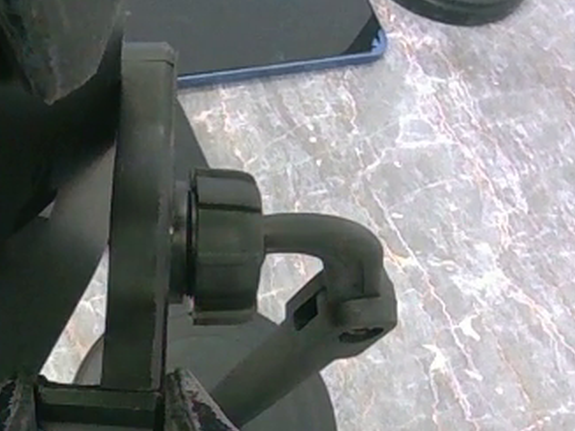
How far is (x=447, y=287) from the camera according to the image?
0.39 metres

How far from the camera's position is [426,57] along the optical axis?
0.46 m

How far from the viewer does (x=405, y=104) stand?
434mm

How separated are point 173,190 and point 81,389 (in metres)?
0.04

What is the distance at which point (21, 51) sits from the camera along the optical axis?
8.9 cm

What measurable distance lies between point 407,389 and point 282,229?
8.71 inches

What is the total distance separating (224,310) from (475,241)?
0.28 m

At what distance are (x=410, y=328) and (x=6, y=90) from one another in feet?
0.98

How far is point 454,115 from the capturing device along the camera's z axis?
17.41 inches

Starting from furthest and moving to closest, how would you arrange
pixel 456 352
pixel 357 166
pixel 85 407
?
pixel 357 166 > pixel 456 352 > pixel 85 407

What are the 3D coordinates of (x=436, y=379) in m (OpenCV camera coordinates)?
(0.066, 0.075, 0.363)

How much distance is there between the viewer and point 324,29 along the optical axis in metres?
0.43

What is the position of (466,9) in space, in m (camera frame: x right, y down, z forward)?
(0.095, -0.112, 0.470)

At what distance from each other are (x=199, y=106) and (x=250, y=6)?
0.227ft

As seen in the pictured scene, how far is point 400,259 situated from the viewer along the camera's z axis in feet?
1.27

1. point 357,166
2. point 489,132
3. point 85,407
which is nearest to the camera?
point 85,407

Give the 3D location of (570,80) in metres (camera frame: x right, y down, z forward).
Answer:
(0.153, -0.074, 0.483)

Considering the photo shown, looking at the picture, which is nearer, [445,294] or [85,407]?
[85,407]

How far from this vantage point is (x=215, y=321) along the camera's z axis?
0.484 ft

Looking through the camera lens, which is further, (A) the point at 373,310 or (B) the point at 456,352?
(B) the point at 456,352

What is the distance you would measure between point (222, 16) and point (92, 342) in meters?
0.19

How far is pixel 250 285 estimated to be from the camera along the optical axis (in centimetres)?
14.3

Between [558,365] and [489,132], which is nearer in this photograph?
[558,365]
